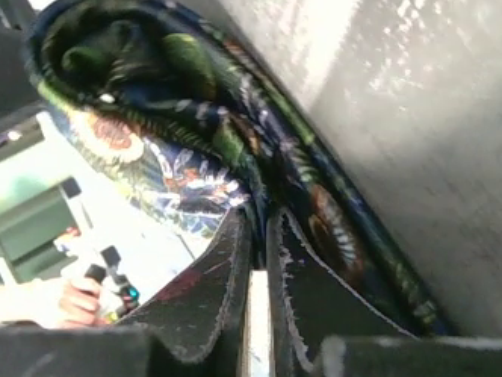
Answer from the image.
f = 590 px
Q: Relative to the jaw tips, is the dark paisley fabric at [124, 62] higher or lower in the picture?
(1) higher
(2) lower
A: (1) higher
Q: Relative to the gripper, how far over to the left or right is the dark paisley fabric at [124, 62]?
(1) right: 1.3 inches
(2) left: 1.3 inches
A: (2) left: 1.3 inches
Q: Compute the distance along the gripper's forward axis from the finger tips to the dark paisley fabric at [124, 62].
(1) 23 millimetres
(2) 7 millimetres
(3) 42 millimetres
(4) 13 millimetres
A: (1) 23 millimetres
